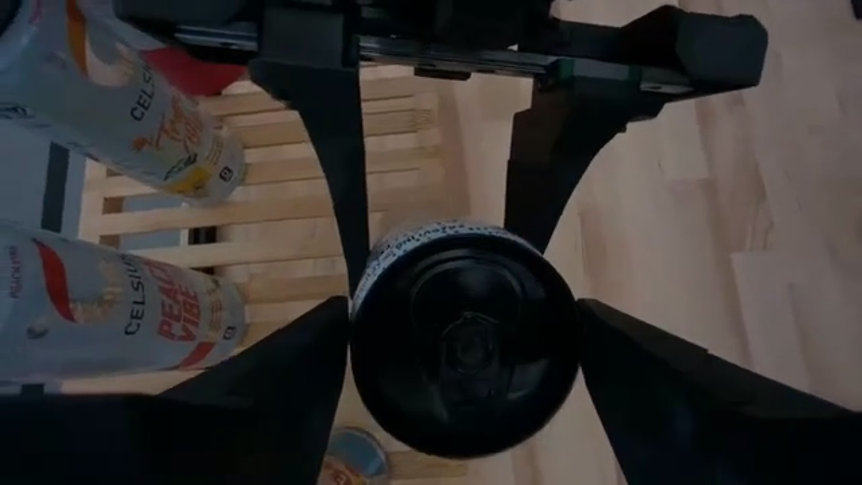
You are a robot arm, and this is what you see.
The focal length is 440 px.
Lining my fingers up with the white canned beverage at pixel x=85, y=93 takes a sideways move of 0.149 meters left.
To be aimed dead at the white canned beverage at pixel x=85, y=93, I should move in my camera view up.
Along the gripper's pointing direction, the white canned beverage at pixel x=85, y=93 lies ahead of the fingertips by 0.085 meters.
